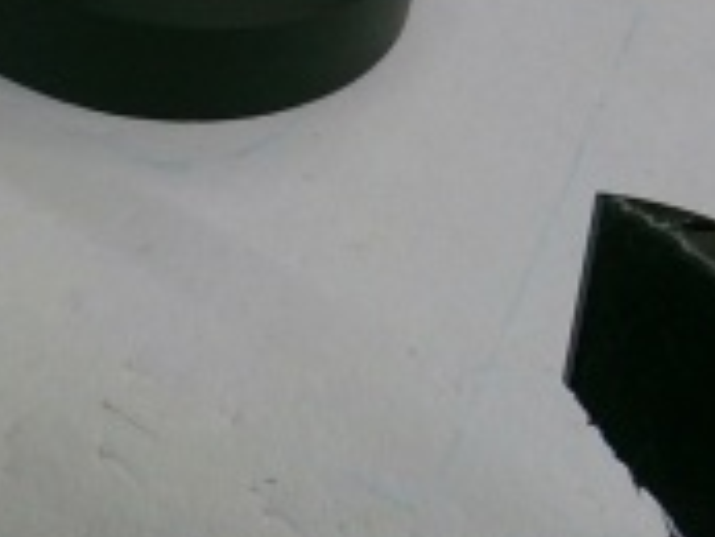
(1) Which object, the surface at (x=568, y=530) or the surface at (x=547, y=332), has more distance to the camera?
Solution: The surface at (x=547, y=332)
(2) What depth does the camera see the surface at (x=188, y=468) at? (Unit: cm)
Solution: 16.9 centimetres
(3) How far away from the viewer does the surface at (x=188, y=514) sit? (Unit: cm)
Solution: 16.3 centimetres
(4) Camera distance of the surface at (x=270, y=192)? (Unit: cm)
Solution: 22.3 centimetres
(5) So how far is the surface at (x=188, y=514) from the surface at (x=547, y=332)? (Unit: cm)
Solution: 9.3 centimetres
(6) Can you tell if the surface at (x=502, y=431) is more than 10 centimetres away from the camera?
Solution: Yes
